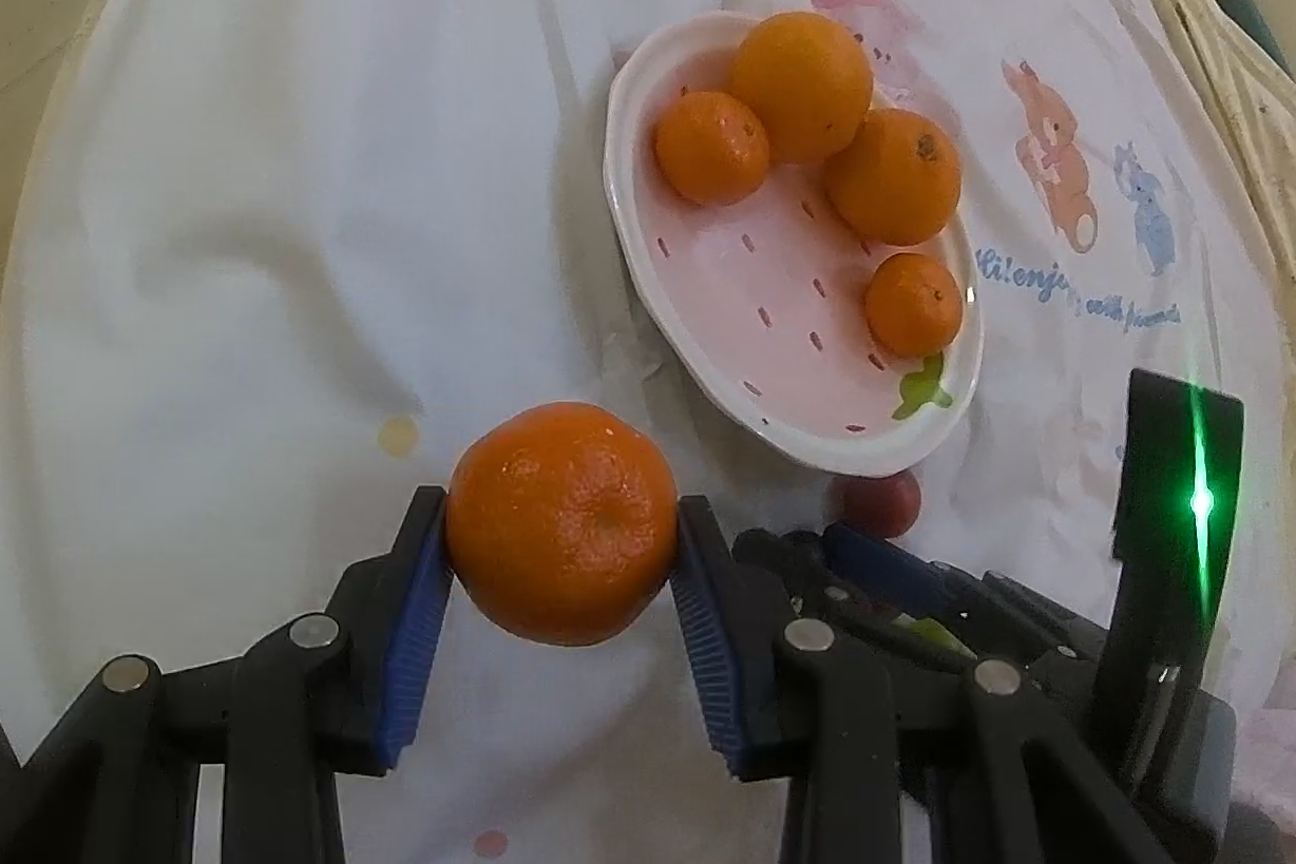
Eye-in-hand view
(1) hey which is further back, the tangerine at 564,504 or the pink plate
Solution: pink plate
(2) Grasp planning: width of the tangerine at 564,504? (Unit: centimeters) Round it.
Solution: 4
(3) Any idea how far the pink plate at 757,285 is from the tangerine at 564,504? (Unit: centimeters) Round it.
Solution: 17
